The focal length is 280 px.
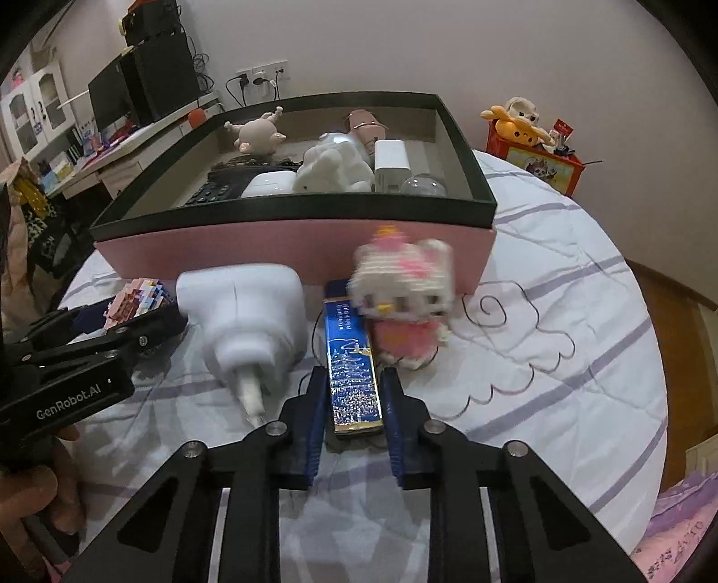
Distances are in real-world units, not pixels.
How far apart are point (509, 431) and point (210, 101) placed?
1400mm

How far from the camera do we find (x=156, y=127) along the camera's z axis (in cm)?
66.7

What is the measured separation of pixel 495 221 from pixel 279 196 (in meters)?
0.152

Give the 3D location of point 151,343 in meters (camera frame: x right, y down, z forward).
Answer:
(-0.105, 0.025, 0.111)

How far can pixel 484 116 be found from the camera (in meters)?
0.697

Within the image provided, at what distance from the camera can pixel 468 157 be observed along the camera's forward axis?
0.143m

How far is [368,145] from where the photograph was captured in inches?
7.92

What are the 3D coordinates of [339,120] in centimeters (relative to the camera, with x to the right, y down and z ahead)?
(-2.1, -19.9, 27.9)

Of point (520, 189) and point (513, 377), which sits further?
point (520, 189)

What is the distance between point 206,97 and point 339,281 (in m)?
1.276

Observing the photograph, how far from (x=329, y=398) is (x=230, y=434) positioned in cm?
5.3

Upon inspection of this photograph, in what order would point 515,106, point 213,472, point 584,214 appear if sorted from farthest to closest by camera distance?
point 515,106
point 584,214
point 213,472

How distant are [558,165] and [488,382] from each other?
930 mm

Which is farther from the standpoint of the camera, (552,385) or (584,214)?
(584,214)

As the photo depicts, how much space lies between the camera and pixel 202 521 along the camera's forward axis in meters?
0.043

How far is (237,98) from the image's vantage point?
91.8 centimetres

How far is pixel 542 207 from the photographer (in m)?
0.194

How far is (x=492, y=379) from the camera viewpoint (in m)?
0.116

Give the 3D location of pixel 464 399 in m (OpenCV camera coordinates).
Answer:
(0.048, 0.048, 0.112)

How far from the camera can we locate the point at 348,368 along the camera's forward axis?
111 mm

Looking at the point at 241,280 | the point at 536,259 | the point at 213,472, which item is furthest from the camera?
the point at 536,259

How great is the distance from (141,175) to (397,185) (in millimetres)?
235

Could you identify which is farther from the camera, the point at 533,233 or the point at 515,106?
the point at 515,106
